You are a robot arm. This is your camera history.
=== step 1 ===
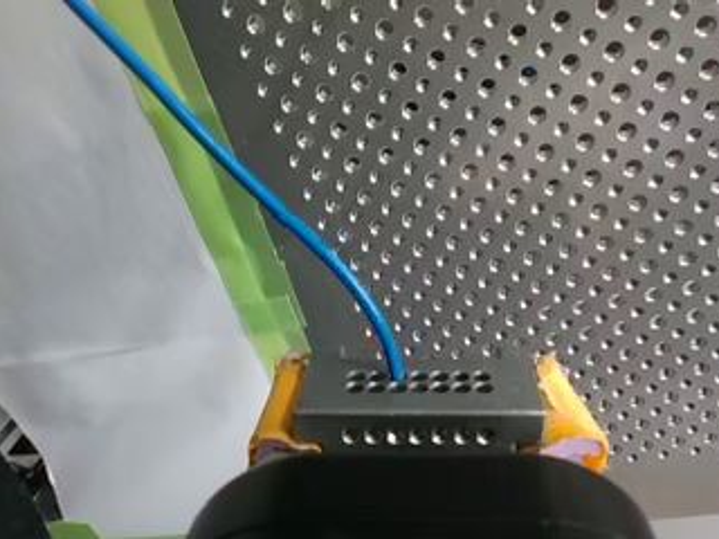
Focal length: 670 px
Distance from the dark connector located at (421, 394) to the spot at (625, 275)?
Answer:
about 11.7 in
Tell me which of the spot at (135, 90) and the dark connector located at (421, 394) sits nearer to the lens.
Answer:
the dark connector located at (421, 394)
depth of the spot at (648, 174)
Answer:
about 13.3 in
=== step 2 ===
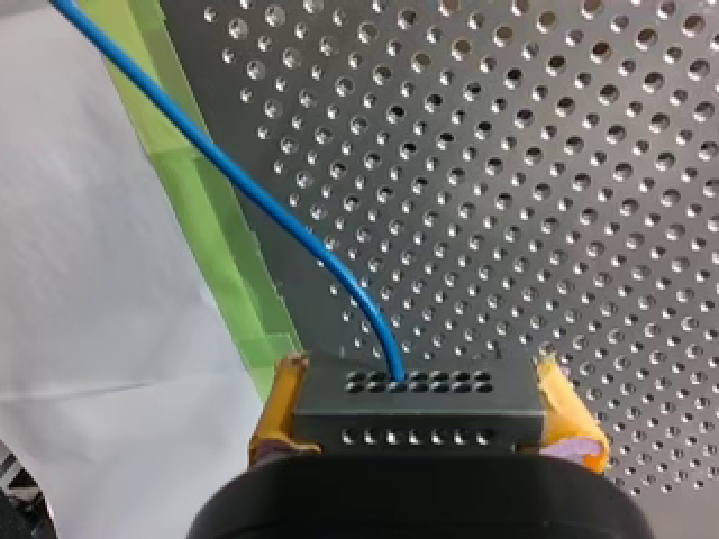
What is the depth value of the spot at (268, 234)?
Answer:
about 15.5 in
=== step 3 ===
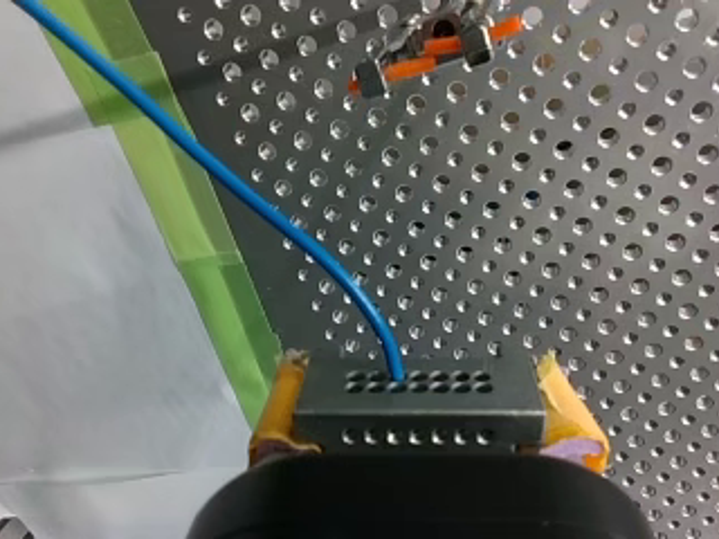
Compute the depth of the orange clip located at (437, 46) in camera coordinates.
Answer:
about 5.9 in
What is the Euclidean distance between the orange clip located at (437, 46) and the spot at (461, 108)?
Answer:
about 6.7 in
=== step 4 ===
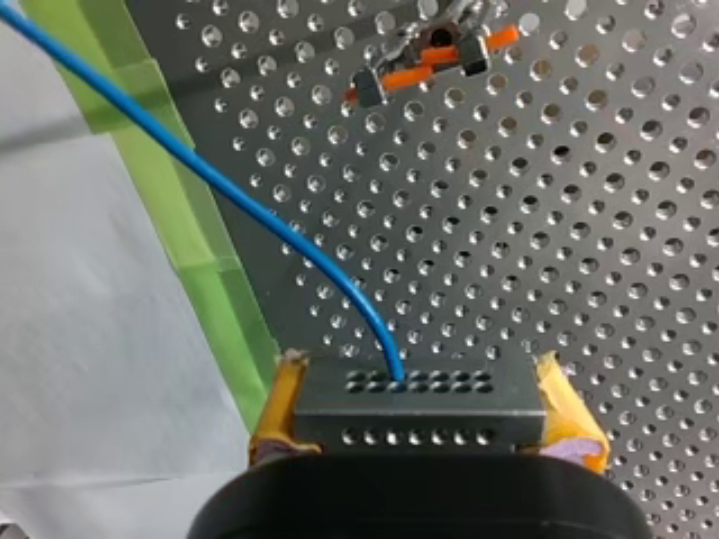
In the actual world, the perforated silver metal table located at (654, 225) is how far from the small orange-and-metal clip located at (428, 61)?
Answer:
about 8.4 in
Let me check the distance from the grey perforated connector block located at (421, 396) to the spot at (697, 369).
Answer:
about 11.6 in
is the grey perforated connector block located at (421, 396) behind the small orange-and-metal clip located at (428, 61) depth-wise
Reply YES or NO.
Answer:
NO
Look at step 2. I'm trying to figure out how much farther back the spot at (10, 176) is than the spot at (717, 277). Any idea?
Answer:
about 2.6 in
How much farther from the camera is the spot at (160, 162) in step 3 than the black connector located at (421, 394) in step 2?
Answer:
9.9 in
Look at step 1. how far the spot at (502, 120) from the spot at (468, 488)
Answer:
about 11.4 in
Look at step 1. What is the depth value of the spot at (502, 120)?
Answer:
about 13.6 in
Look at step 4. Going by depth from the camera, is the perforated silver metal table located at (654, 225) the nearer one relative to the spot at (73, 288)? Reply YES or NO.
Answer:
YES
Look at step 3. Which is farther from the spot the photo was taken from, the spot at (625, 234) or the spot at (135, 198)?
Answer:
the spot at (135, 198)
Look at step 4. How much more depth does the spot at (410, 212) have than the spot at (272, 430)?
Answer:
about 9.1 in
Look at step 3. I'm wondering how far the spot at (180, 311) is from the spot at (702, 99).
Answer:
about 11.8 in
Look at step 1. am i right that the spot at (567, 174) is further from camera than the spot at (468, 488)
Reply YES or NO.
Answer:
YES
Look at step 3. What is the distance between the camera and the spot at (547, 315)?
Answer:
about 14.0 in
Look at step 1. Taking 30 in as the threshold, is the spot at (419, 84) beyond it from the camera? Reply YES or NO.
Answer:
NO
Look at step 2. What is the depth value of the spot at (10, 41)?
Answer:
about 14.4 in
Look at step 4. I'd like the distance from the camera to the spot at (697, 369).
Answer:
about 13.8 in
